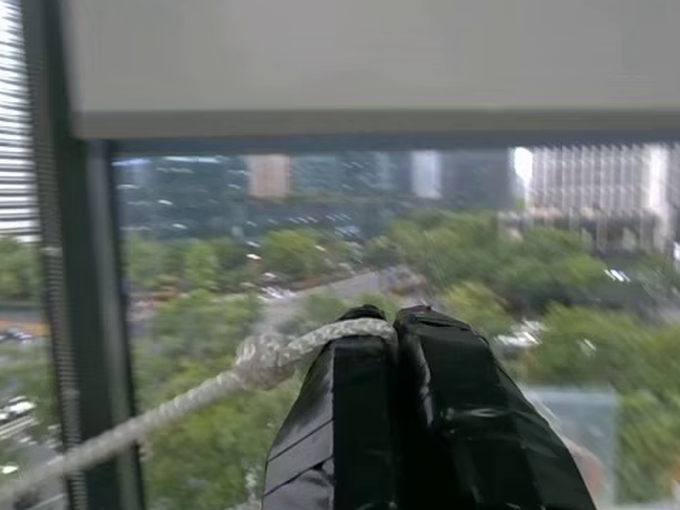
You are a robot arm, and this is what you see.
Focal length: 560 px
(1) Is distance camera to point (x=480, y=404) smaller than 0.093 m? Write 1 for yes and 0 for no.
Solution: 1
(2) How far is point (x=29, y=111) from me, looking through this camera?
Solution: approx. 0.658 m
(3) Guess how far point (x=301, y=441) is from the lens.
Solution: approx. 0.065 m
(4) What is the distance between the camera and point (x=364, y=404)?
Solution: approx. 0.067 m
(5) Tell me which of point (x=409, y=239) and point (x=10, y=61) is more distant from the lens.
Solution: point (x=409, y=239)
